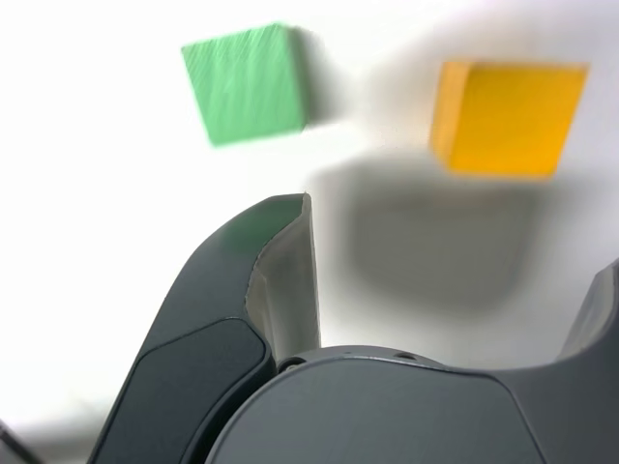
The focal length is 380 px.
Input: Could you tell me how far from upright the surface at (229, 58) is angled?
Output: 86°
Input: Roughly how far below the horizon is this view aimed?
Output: 63°
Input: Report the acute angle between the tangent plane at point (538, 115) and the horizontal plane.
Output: 1°
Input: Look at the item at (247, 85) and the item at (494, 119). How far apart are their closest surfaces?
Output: 5.5 centimeters
